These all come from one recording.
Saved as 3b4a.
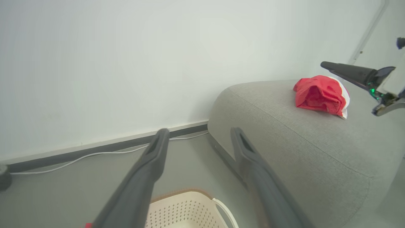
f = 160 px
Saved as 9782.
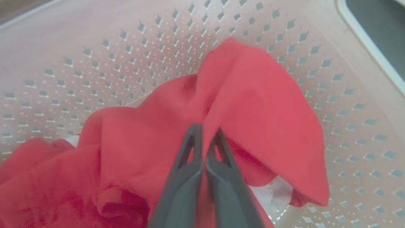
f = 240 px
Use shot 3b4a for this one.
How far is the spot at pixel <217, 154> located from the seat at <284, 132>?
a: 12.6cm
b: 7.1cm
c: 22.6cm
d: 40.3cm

d

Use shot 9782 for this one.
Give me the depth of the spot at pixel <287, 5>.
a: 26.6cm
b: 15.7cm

b

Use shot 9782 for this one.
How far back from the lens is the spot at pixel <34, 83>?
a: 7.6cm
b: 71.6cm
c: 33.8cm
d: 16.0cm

d

